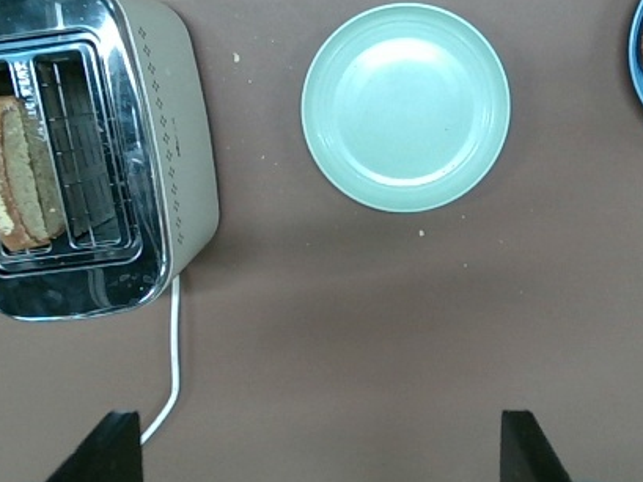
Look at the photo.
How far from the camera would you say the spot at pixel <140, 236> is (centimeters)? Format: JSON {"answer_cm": 45.3}
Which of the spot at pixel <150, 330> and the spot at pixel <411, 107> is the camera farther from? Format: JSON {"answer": "spot at pixel <150, 330>"}
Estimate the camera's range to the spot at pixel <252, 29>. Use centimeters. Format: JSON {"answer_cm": 58.2}
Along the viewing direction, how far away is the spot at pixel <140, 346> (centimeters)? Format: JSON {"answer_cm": 68.0}
